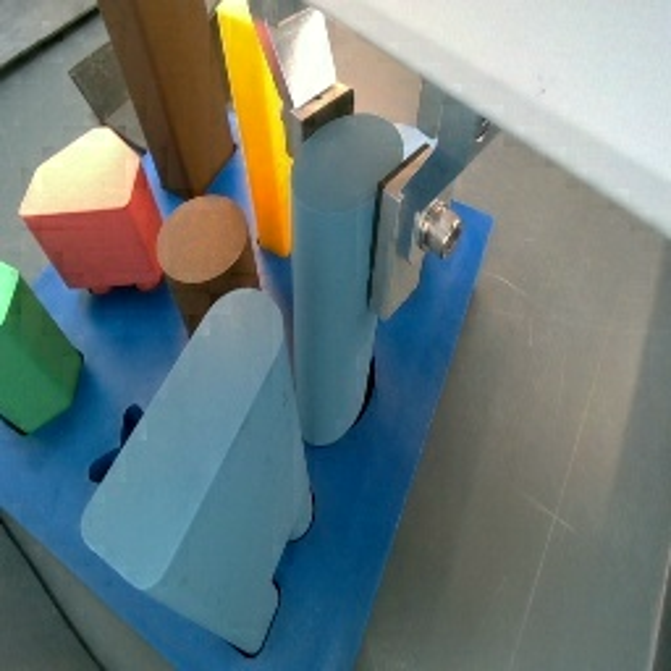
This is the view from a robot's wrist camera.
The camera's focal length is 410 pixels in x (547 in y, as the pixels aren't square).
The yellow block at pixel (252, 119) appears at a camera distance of 187 millimeters.
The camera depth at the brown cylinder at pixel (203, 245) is 176 millimeters.
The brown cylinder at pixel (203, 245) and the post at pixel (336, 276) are 73 millimeters apart.
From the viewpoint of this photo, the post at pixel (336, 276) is 132 millimeters away.
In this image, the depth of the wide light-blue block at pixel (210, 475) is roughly 80 millimeters.
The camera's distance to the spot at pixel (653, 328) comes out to 267 millimeters.
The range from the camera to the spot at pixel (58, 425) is 199 millimeters.
